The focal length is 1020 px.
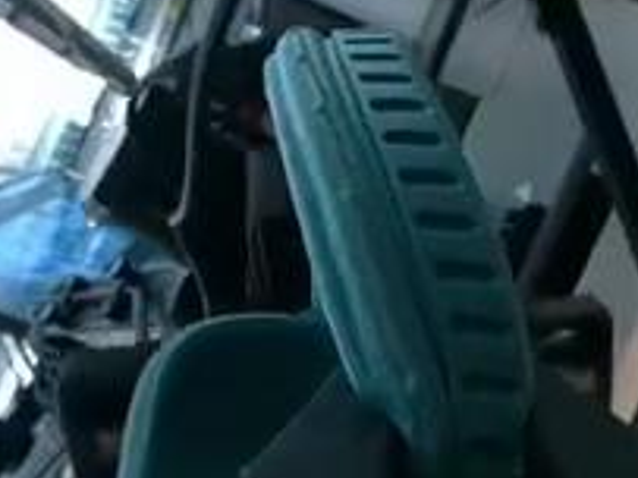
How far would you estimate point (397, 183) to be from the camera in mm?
101

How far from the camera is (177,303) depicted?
0.435 metres

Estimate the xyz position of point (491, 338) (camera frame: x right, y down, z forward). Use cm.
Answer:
(1.6, 0.9, 9.2)

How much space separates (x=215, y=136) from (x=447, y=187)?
29.9 cm

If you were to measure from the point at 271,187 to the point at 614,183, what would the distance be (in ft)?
1.055

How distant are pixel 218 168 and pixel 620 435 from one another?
0.316 m

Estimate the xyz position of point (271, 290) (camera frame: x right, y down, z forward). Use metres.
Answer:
(-0.018, 0.019, 0.386)

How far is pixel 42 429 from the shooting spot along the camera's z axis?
1.176m

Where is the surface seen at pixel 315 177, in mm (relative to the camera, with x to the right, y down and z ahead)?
(0, -6, 105)

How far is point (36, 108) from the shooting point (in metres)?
4.102

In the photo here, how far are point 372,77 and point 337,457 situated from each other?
4.9cm

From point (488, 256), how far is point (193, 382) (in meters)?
0.057

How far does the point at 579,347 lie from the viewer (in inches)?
13.65

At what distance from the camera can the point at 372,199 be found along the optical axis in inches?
3.95

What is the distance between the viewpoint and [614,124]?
2.092 ft

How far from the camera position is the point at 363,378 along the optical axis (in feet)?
0.306

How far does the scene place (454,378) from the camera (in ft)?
0.294
